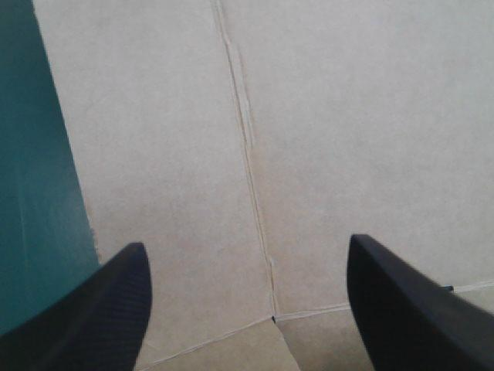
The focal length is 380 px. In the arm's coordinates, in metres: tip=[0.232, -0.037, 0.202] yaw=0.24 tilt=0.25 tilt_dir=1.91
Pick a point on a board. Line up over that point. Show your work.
Board: at (247, 147)
Spot straight below the gripper: (251, 191)
Error right in the image ≈ -0.001 m
Error up in the image ≈ 0.029 m
Image right, in the arm's axes = (cos(yaw), sin(yaw)) = (cos(0.24), sin(0.24)) = (0.971, 0.238)
Image up, in the arm's axes = (-sin(yaw), cos(yaw)) = (-0.238, 0.971)
Move = error right * image right + error up * image up = -0.001 * (0.971, 0.238) + 0.029 * (-0.238, 0.971) = (-0.008, 0.028) m
Target = tip + move = (0.232, -0.037) + (-0.008, 0.028) = (0.224, -0.009) m
Distance to move = sqrt((-0.008)^2 + 0.028^2) = 0.029 m
Lined up to begin with (within 0.02 m)? 0.029 >= 0.02, so no
